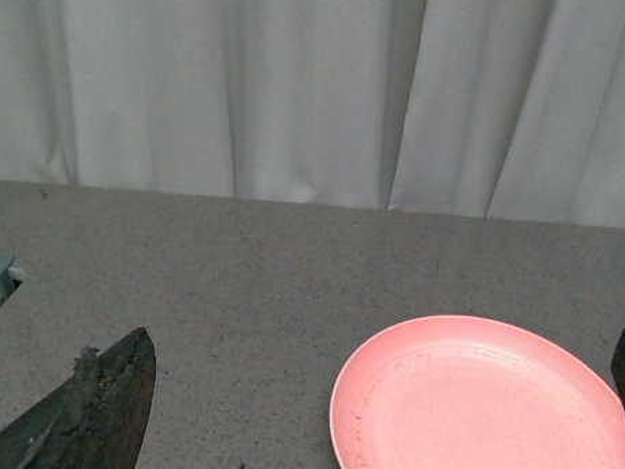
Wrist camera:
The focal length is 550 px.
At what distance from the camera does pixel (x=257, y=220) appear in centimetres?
68.3
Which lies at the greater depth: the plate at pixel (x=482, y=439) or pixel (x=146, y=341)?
plate at pixel (x=482, y=439)
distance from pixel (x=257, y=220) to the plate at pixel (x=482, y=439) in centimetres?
37.9
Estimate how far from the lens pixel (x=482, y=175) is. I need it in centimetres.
68.4
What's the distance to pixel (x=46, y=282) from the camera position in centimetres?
56.6
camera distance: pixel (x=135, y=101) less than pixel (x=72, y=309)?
nope
